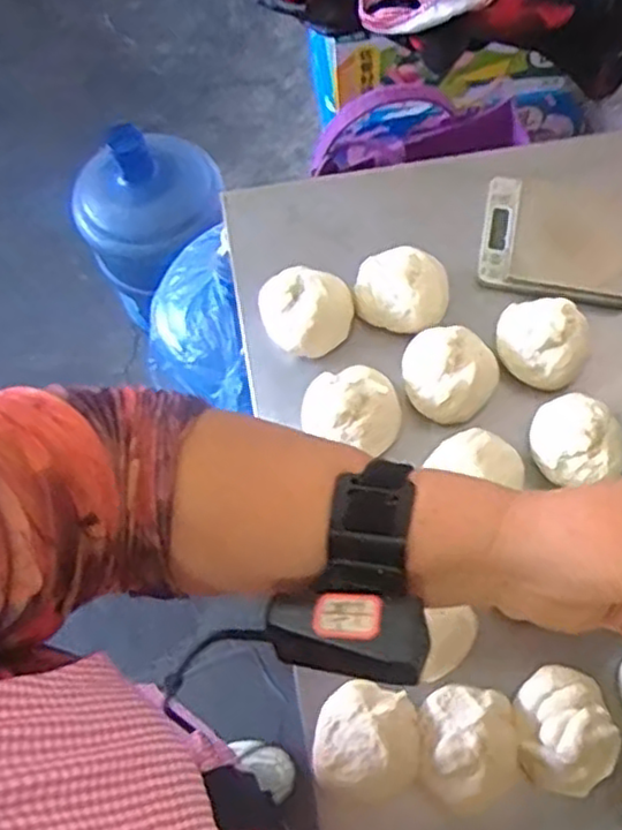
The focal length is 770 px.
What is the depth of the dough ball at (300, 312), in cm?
60.3
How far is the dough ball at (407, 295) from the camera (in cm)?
60.7
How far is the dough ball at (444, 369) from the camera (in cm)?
58.4
